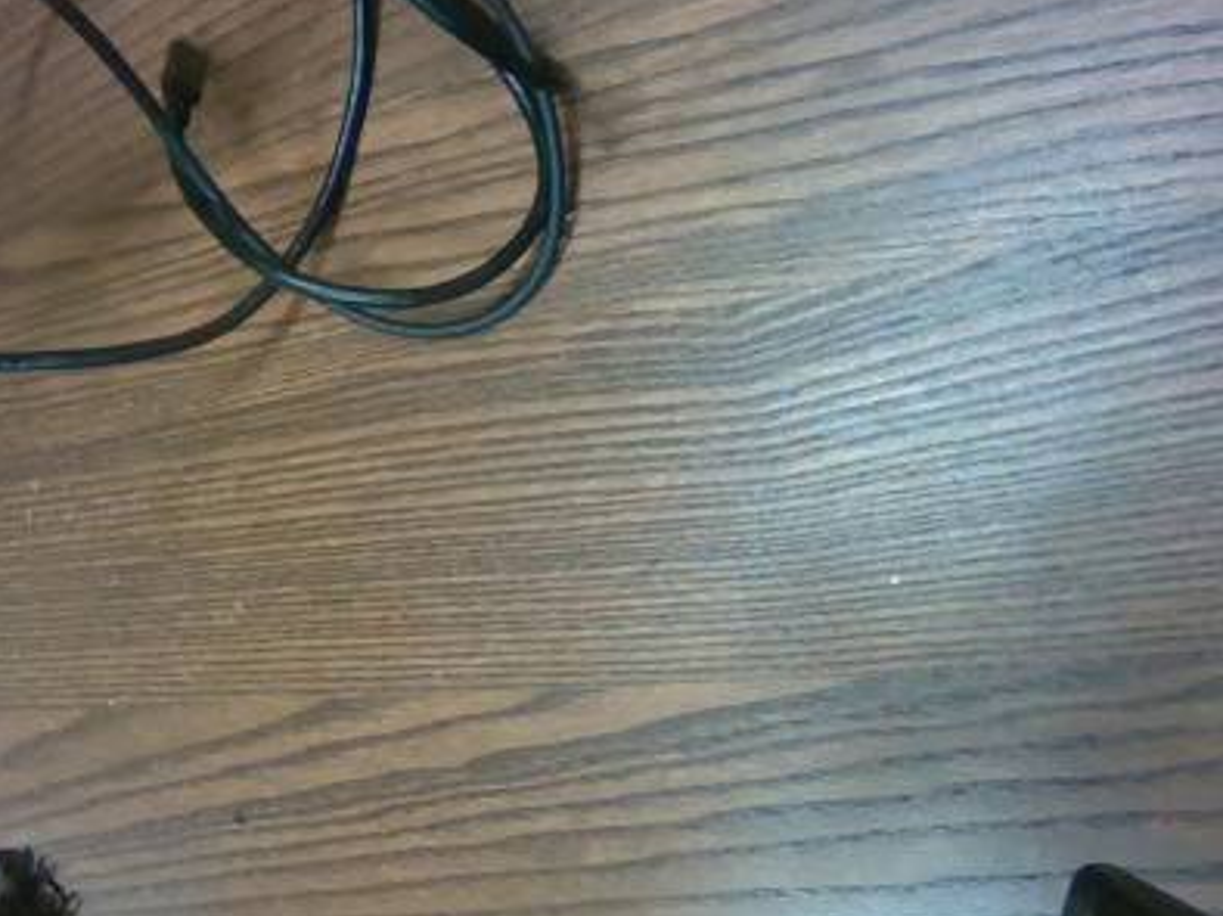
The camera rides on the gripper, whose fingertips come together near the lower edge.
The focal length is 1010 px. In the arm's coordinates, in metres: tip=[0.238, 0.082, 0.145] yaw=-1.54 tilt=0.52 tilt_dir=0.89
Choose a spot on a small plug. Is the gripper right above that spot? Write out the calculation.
Small plug: pixel (184, 79)
Where the gripper would land: (838, 632)
Gap right in the image ≈ -0.199 m
Gap up in the image ≈ 0.154 m
Image right, in the arm's axes = (cos(yaw), sin(yaw)) = (cos(-1.54), sin(-1.54)) = (0.031, -1.000)
Image up, in the arm's axes = (-sin(yaw), cos(yaw)) = (1.000, 0.031)
Move = gap right × image right + gap up × image up = -0.199 × (0.031, -1.000) + 0.154 × (1.000, 0.031) = (0.148, 0.204) m
Target = tip + move = (0.238, 0.082) + (0.148, 0.204) = (0.386, 0.286) m
Distance to move = √(0.148² + 0.204²) = 0.252 m
Lined up (within 0.02 m)? 0.252 ≥ 0.02, so no
